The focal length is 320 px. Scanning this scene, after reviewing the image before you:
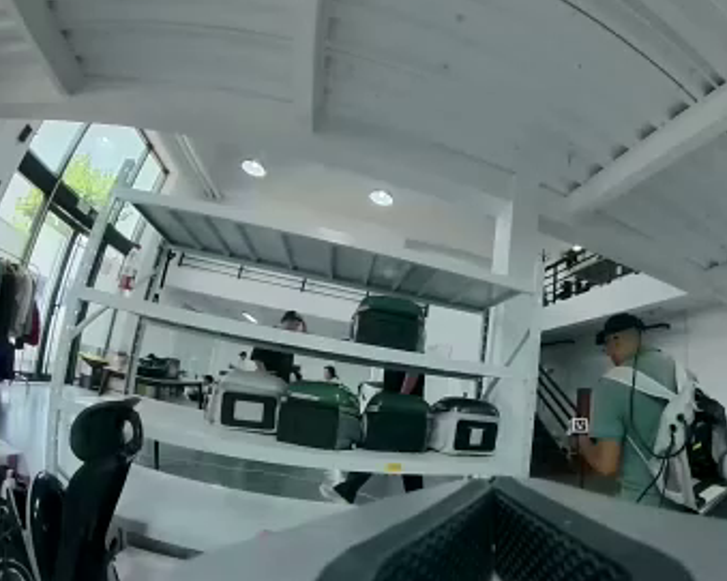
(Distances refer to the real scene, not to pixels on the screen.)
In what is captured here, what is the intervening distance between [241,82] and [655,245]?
337.2 centimetres

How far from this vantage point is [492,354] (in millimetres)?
1745

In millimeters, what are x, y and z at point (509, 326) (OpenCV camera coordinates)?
(824, 209, 1721)

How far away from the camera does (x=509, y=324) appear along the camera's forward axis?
67.86 inches

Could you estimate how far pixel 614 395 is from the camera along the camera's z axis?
895 millimetres

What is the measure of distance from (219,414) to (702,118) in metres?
2.588

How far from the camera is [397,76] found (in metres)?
1.617

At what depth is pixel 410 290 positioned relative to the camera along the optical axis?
1803 millimetres

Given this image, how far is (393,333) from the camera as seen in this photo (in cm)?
133.8

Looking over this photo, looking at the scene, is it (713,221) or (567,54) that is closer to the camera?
(567,54)

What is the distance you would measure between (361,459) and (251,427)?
19.77 inches

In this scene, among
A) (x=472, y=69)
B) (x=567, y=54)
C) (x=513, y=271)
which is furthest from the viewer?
(x=513, y=271)

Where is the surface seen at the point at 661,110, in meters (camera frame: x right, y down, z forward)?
(1.433, -1.011, 1.090)

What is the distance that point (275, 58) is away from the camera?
1.713m

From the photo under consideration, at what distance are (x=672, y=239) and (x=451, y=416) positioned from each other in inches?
98.22

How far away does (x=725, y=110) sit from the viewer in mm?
764

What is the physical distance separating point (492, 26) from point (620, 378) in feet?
5.312

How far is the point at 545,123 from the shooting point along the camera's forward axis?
1.534 m

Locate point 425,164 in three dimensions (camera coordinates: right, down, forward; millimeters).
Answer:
(358, -810, 1993)

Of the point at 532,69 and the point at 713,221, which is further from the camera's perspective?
the point at 713,221

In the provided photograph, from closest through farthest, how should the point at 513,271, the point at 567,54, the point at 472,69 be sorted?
the point at 567,54, the point at 472,69, the point at 513,271

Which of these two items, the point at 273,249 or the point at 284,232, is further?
the point at 273,249

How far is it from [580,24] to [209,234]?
1929 mm
